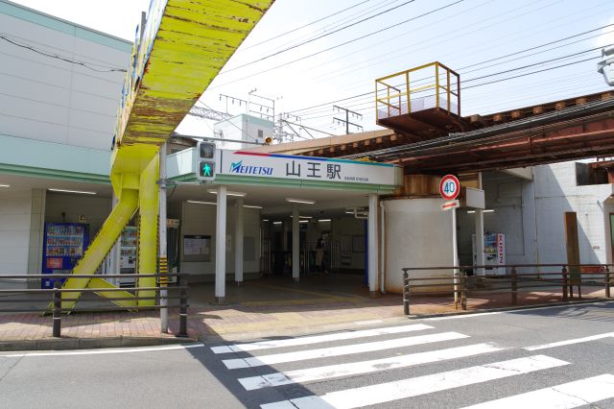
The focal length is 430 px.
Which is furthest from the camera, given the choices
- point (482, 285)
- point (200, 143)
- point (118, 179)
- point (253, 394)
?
point (482, 285)

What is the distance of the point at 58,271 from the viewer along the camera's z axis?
591 inches

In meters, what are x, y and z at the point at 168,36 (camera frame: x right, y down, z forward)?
(-1.53, -1.85, 4.76)

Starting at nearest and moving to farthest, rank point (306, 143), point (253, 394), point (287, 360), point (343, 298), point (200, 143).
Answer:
point (253, 394)
point (287, 360)
point (200, 143)
point (343, 298)
point (306, 143)

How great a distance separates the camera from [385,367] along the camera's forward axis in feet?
21.4

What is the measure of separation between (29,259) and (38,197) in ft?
6.90

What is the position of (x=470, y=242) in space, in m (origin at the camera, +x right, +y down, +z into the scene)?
(8.84, 2.05, 23.23)

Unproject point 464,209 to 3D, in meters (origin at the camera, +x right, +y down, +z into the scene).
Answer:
(7.59, 0.25, 20.67)

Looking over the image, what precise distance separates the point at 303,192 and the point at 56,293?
28.5 feet

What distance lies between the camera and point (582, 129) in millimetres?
11766

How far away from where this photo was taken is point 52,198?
15867 mm

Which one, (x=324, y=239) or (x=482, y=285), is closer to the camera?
(x=482, y=285)

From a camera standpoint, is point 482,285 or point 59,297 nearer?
point 59,297

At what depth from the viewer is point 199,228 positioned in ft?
60.7

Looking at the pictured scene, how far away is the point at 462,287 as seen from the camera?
12117 mm

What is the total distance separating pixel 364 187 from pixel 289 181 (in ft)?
9.20

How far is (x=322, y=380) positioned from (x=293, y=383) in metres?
0.42

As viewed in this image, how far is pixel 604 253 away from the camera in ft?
65.1

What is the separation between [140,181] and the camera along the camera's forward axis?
10891mm

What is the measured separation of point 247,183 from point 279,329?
4917 mm

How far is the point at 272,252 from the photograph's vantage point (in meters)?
24.8

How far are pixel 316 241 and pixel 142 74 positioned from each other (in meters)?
21.7

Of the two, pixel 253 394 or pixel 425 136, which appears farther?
pixel 425 136
